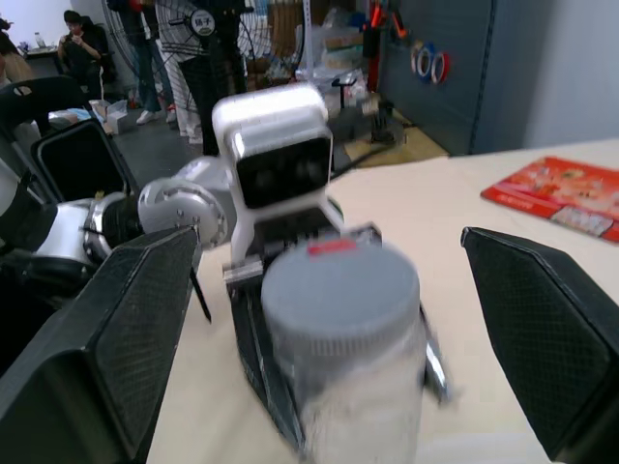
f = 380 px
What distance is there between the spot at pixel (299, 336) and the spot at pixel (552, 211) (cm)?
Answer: approx. 52.8cm
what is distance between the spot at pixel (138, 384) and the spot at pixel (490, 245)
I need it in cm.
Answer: approx. 7.8cm
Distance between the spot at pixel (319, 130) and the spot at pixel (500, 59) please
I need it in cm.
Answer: approx. 99.7cm
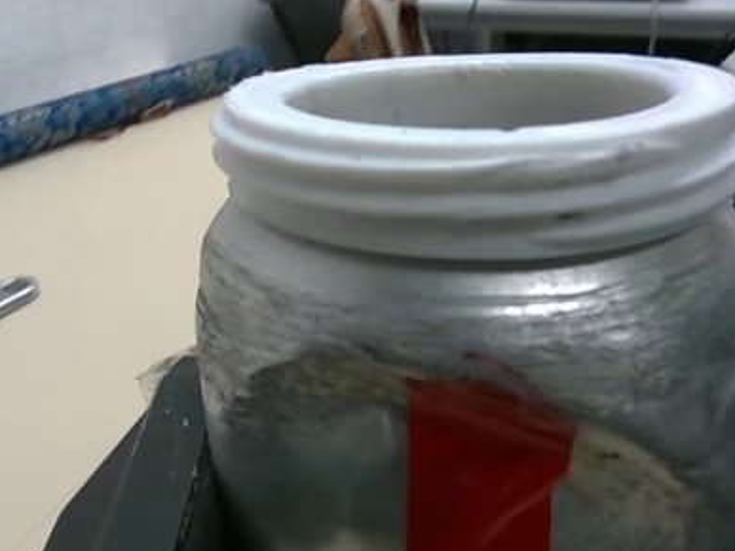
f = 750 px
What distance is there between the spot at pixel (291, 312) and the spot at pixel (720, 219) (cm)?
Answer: approx. 3.6cm
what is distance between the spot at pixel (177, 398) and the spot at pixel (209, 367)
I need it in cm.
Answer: approx. 1.2cm
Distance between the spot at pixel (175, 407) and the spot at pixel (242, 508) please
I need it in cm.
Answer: approx. 1.3cm
